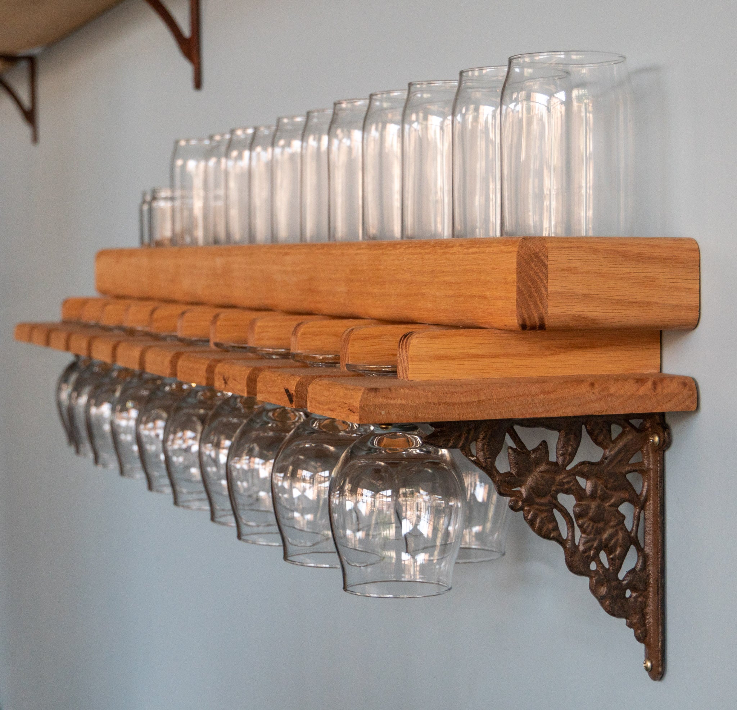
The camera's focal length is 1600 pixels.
Q: distance between the clear drinking glass at (566, 145) and the ornate floral bracket at (591, 507)? 0.9 ft.
If I'm looking through this camera, how far away is the ornate floral bracket at (591, 507)? 4.0 ft.
Find the real distance, not the image one, between the spot at pixel (586, 168) and the spot at pixel (283, 253). 1.1 ft.
From this vantage point, how far off is the clear drinking glass at (566, 145)? 3.9 ft.
Let me know the depth of the spot at pixel (283, 253). 4.7 ft.
